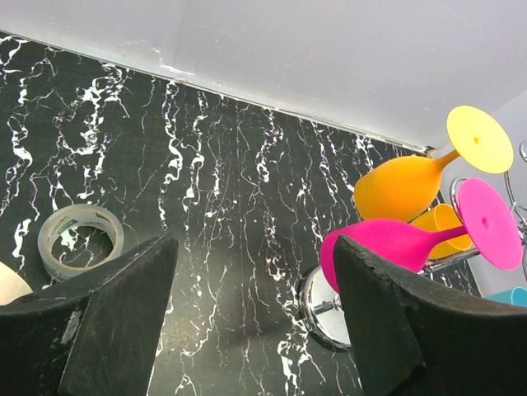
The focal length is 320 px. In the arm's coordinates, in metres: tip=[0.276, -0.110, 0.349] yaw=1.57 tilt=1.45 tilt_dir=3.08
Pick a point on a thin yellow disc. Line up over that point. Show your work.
Thin yellow disc: at (476, 135)
Spot straight below the gripper: (143, 342)
Gap right in the picture ≈ 0.234 m
Gap up in the picture ≈ 0.157 m
Picture right, in the arm's axes = (cos(yaw), sin(yaw)) = (cos(1.57), sin(1.57)) = (0.001, 1.000)
Picture up, in the arm's axes = (-sin(yaw), cos(yaw)) = (-1.000, 0.001)
Move = gap right × picture right + gap up × picture up = 0.234 × (0.001, 1.000) + 0.157 × (-1.000, 0.001) = (-0.157, 0.234) m
New position = tip + move = (0.276, -0.110) + (-0.157, 0.234) = (0.119, 0.124) m
Distance to move = √((-0.157)² + 0.234²) = 0.282 m
Lined up before the move (within 0.02 m)? 0.282 ≥ 0.02, so no
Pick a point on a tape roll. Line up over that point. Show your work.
Tape roll: at (74, 216)
Spot straight below the gripper: (143, 342)
Gap right in the picture ≈ -0.117 m
Gap up in the picture ≈ 0.138 m
Picture right, in the arm's axes = (cos(yaw), sin(yaw)) = (cos(1.57), sin(1.57)) = (0.001, 1.000)
Picture up, in the arm's axes = (-sin(yaw), cos(yaw)) = (-1.000, 0.001)
Move = gap right × picture right + gap up × picture up = -0.117 × (0.001, 1.000) + 0.138 × (-1.000, 0.001) = (-0.138, -0.117) m
New position = tip + move = (0.276, -0.110) + (-0.138, -0.117) = (0.138, -0.227) m
Distance to move = √((-0.138)² + (-0.117)²) = 0.181 m
Lined up before the move (within 0.02 m)? 0.181 ≥ 0.02, so no
